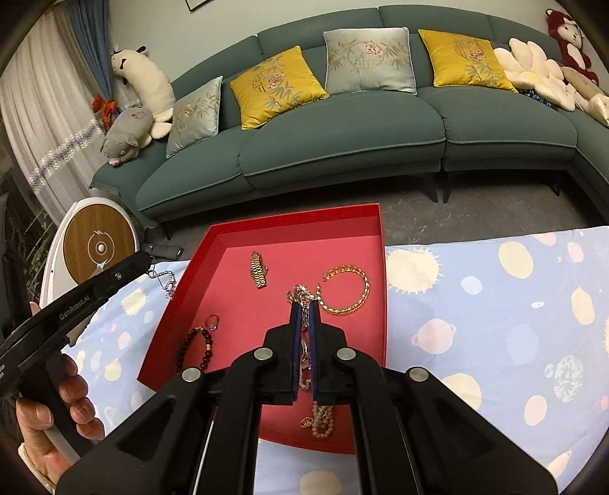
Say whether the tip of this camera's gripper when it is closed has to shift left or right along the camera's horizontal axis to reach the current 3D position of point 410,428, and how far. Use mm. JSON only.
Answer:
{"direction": "right", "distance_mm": 32}

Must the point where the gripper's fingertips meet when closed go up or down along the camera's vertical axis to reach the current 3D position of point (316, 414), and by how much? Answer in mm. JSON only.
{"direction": "down", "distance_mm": 101}

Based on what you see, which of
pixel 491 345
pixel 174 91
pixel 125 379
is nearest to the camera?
pixel 491 345

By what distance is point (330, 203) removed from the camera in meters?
1.025

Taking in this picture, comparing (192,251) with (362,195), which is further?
(192,251)

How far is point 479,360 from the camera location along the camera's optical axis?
14.6cm

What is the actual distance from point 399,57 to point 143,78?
1710 millimetres

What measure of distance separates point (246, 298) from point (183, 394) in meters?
0.230

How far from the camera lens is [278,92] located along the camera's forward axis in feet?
2.939

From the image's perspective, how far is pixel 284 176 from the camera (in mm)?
774

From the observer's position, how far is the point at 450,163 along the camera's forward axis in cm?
65.7

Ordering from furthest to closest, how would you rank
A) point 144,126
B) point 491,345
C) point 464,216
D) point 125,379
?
point 144,126, point 464,216, point 125,379, point 491,345

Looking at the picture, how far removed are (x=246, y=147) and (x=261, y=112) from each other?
10.66 inches

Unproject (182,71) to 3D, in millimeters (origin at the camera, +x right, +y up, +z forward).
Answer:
(-885, 1267, 1154)

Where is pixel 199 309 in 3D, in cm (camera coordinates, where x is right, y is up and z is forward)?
(-14.4, -8.5, 28.9)

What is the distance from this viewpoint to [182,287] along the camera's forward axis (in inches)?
10.56

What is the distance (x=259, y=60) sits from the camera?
1032mm

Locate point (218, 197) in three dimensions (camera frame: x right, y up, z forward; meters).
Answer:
(-0.357, 0.206, 0.905)

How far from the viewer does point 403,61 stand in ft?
2.347

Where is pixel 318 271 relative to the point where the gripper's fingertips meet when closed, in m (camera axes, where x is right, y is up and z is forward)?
(0.015, 0.008, 0.148)

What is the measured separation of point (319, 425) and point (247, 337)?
0.127 metres

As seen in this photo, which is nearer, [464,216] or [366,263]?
[366,263]

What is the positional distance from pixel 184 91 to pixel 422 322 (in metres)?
1.798

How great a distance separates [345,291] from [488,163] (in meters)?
0.767

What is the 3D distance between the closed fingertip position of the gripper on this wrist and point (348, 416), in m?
0.114

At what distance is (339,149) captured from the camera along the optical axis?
673 mm
